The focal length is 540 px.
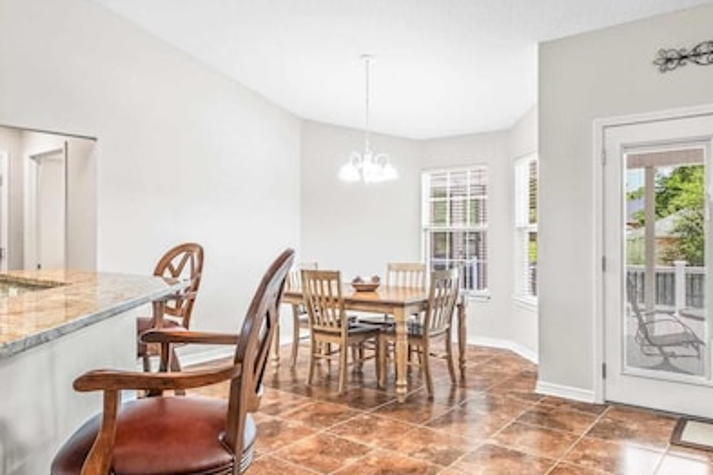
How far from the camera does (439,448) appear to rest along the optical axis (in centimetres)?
307

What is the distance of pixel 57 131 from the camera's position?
408cm

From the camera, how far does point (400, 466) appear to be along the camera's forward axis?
2835 millimetres

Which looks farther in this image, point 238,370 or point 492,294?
point 492,294

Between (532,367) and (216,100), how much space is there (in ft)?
12.9

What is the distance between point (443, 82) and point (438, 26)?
1.08 m

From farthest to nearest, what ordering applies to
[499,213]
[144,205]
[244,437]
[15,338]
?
[499,213] → [144,205] → [244,437] → [15,338]

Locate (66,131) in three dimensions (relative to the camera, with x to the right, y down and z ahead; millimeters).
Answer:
(-2180, -800, 4137)

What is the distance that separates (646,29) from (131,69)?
155 inches

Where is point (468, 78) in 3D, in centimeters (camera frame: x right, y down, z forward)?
(100, -141, 471)

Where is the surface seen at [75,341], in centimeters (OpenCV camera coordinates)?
(-83, 31, 162)

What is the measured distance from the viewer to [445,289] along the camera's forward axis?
4256 mm

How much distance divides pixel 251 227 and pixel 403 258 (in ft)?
6.94

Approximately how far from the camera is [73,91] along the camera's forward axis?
13.7 feet

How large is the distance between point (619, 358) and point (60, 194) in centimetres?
474

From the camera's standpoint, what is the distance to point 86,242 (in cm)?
445

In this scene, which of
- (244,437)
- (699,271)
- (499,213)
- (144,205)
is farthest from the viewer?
(499,213)

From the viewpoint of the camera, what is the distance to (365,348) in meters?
5.28

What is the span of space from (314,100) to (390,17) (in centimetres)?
205

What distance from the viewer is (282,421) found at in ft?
11.7

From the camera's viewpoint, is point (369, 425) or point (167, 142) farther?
point (167, 142)

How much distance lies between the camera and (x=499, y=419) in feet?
11.5

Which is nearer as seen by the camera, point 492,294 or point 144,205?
point 144,205
